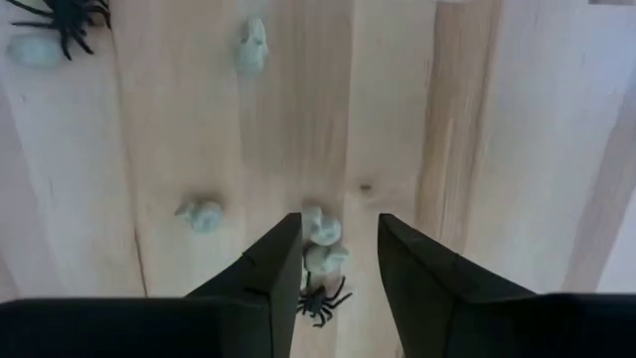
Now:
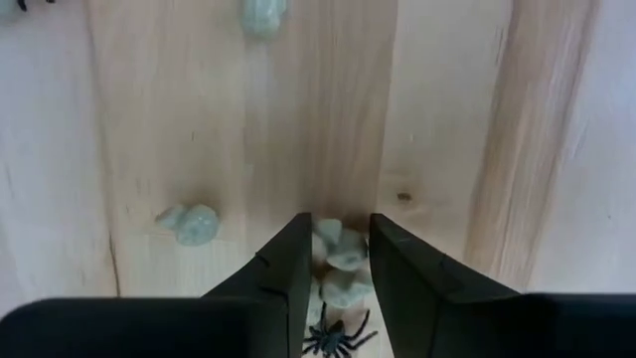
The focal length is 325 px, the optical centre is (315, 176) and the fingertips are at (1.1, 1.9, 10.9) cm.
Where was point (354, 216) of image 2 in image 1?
[329, 204]
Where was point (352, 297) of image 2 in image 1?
[330, 266]
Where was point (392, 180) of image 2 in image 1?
[355, 176]
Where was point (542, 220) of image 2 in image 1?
[469, 201]
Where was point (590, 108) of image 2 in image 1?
[495, 118]
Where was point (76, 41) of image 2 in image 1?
[107, 82]
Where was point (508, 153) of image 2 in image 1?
[440, 151]
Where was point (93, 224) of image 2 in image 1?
[120, 220]
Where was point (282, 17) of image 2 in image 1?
[266, 60]
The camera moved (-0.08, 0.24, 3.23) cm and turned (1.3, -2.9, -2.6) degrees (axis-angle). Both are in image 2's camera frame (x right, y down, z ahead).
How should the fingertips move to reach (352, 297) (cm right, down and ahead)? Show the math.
Match in image 1: (330, 266)
Lens distortion: small
Corrected for the turn = (330, 266) rotated by (-1.3, 2.9, 2.6) degrees = (342, 275)
Parallax in y = 275 − 297 = -22 px
Pixels from centre = 275 − 176 = 99 px
Depth = (focal length × move down − pixels from centre × move ahead) ÷ parallax = (325 × 0.24 − 99 × 3.23) ÷ (-22) = (78 − 319.77) ÷ (-22) = -241.77 ÷ (-22) = 11.0 cm
Right of the camera = (x − centre x) × depth ÷ focal length = (352 − 315) × 11.0 ÷ 325 = 1.3 cm
Down from the camera = (y − centre y) × depth ÷ focal length = (297 − 176) × 11.0 ÷ 325 = 4.1 cm
From the fingertips = (right, down, depth) − fingertips = (1.3, 4.1, 11.0) − (1.1, 1.9, 10.9) = (0.2, 2.2, 0.1) cm
Would closing now pinch that exact spot? no
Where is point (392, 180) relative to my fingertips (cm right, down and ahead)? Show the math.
Match in image 1: (355, 176)
Lens distortion: small
Corrected for the turn = (355, 176) rotated by (-1.3, 2.9, 2.6) degrees = (372, 186)
Parallax in x = 372 − 392 = -20 px
Pixels from centre = 372 − 315 = 57 px
Depth = (focal length × move right − pixels from centre × move ahead) ÷ parallax = (325 × (-0.08) − 57 × 3.23) ÷ (-20) = (-26 − 184.11) ÷ (-20) = -210.11 ÷ (-20) = 10.5 cm
Right of the camera = (x − centre x) × depth ÷ focal length = (392 − 315) × 10.5 ÷ 325 = 2.5 cm
Down from the camera = (y − centre y) × depth ÷ focal length = (180 − 176) × 10.5 ÷ 325 = 0.1 cm
From the fingertips = (right, down, depth) − fingertips = (2.5, 0.1, 10.5) − (1.1, 1.9, 10.9) = (1.4, -1.8, -0.4) cm
Would closing now pinch that exact spot? maybe
